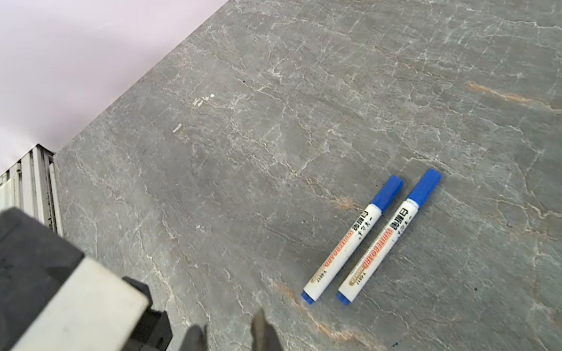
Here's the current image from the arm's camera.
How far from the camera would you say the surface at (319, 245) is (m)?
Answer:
0.371 m
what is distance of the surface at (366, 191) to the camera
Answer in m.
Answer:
0.379 m
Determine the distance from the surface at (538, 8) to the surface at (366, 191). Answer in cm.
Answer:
24.9 cm
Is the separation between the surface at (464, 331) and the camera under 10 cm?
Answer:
no
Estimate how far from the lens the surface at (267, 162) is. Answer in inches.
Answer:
17.0 in
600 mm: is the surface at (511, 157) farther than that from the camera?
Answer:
no
